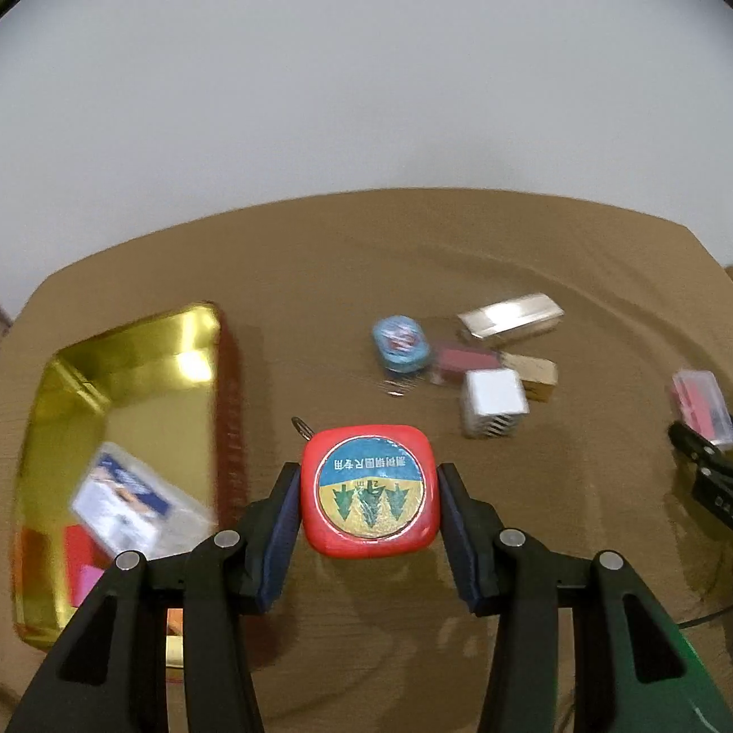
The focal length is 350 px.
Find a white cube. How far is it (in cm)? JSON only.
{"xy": [492, 400], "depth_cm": 17.4}
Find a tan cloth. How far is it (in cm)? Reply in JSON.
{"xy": [383, 647], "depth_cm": 13.3}
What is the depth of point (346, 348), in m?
0.23
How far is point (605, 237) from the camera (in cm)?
29.9
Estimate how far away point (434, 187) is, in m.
0.38
